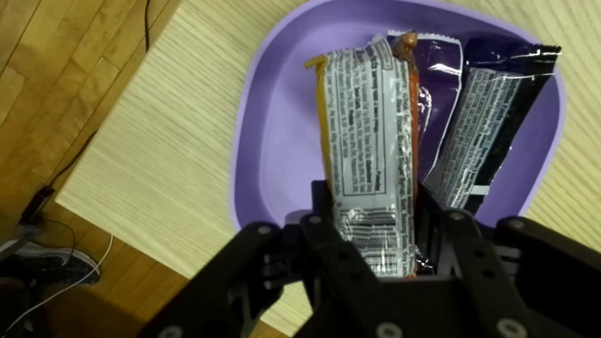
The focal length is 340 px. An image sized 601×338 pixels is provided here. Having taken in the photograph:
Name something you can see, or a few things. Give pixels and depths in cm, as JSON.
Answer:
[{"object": "silver label", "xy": [483, 126], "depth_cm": 19.0}, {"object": "shallow purple plate", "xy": [249, 140], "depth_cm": 20.5}, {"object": "snack bar", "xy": [368, 135], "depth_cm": 14.3}]

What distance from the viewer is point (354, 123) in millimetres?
143

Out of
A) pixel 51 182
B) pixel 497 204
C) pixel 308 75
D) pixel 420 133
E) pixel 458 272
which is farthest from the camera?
pixel 51 182

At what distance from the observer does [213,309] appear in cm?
8.3

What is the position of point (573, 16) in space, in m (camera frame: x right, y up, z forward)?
(0.158, 0.087, 0.200)

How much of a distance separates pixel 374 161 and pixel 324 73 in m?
0.043

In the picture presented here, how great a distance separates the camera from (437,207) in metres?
0.137

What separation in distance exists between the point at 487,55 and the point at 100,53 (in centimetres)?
98.1

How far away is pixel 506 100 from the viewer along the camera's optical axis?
0.183 meters

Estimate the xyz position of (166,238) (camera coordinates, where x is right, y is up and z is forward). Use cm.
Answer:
(-10.1, -5.4, 25.4)

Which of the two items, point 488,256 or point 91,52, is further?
point 91,52

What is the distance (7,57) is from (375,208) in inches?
45.01

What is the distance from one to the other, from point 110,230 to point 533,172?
0.287 m

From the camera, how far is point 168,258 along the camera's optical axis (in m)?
0.261

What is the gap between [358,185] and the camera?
14.9cm

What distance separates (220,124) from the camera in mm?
221

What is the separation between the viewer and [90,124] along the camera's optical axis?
0.971 m

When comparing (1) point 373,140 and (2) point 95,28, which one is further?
(2) point 95,28
